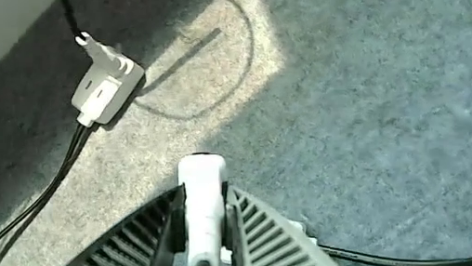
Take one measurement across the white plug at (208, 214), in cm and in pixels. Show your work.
Real size ≈ 1.1 cm
Edge pixels: (185, 214), (223, 214)
Apparent size = 223 - 185 = 38 px
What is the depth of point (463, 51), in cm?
25.8
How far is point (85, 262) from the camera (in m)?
0.096
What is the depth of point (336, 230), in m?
0.256
